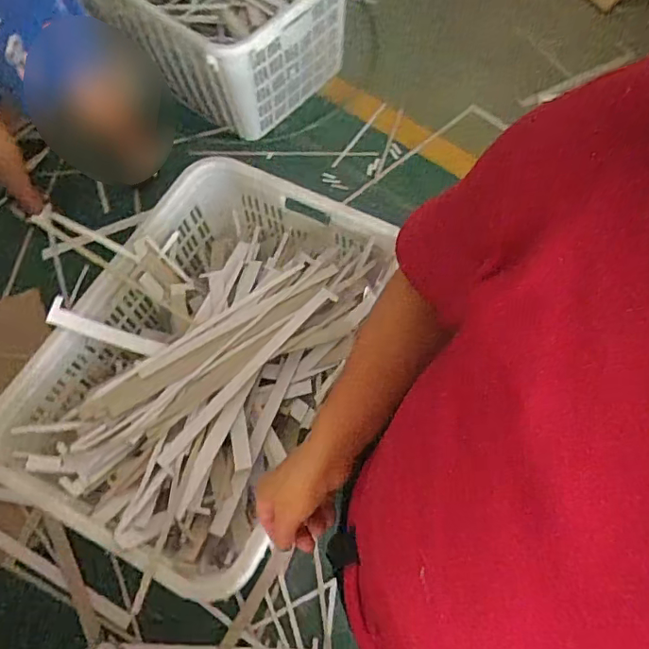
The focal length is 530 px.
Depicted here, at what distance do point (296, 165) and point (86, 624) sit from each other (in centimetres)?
143.2

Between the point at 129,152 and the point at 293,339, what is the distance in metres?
0.963

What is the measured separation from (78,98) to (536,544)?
1.572 metres

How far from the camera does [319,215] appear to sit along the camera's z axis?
1268 mm

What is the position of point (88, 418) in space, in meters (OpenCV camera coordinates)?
(-0.490, 0.196, 1.117)

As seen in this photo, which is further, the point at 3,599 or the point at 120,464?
the point at 3,599

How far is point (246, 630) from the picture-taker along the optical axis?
1222mm

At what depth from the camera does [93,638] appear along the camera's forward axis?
125.0 cm

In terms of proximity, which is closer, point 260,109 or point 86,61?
point 86,61

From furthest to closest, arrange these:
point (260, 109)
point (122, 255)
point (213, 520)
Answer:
point (260, 109)
point (122, 255)
point (213, 520)

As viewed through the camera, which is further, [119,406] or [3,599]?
[3,599]

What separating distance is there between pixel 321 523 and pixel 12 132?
1485mm

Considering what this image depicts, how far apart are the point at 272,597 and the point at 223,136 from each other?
144.2cm

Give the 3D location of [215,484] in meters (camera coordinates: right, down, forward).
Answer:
(-0.212, 0.312, 1.043)

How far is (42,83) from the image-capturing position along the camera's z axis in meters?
1.367

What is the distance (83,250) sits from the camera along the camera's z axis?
115.6cm

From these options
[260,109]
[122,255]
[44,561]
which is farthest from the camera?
[260,109]

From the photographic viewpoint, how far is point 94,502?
102.9 cm

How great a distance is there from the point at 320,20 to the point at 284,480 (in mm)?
1518

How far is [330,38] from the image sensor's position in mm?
1694

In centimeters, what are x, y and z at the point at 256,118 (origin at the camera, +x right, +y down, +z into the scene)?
(-22.7, -69.0, 180.4)

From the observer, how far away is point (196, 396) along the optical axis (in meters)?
1.113

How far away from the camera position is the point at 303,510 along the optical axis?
471 mm
